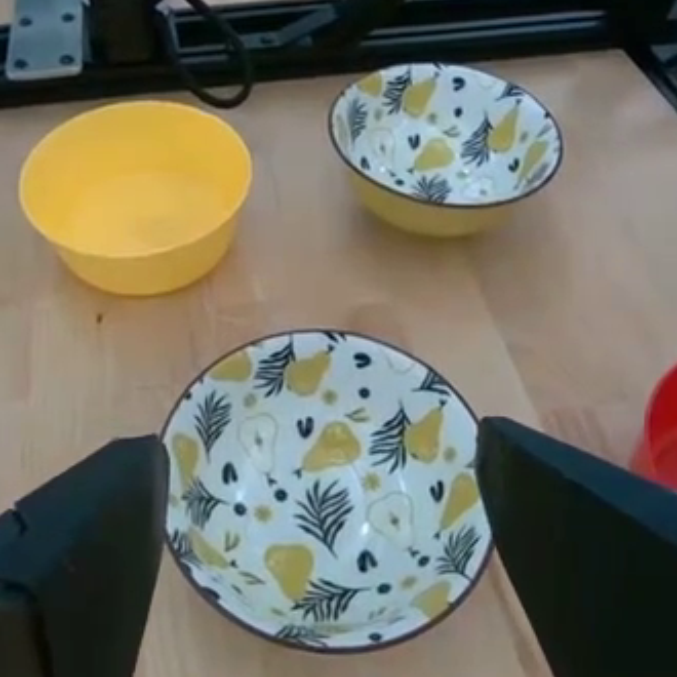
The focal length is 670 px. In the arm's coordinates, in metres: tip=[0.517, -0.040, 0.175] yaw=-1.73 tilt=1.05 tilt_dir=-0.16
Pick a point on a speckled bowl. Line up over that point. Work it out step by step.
Speckled bowl: at (325, 479)
Spot straight below the gripper: (292, 641)
Gap right in the picture: about 0.017 m
Gap up in the picture: about 0.075 m
Picture right, in the arm's axes = (cos(yaw), sin(yaw)) = (cos(-1.73), sin(-1.73)) = (-0.159, -0.987)
Picture up, in the arm's axes = (-sin(yaw), cos(yaw)) = (0.987, -0.159)
Move = gap right * picture right + gap up * picture up = 0.017 * (-0.159, -0.987) + 0.075 * (0.987, -0.159) = (0.071, -0.029) m
New position = tip + move = (0.517, -0.040) + (0.071, -0.029) = (0.588, -0.069) m
Distance to move = sqrt(0.071^2 + (-0.029)^2) = 0.077 m
Lined up already (within 0.02 m)? 0.077 >= 0.02, so no
